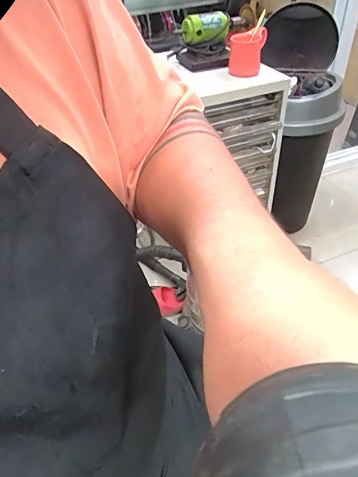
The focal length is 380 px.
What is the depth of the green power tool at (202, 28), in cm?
108.0
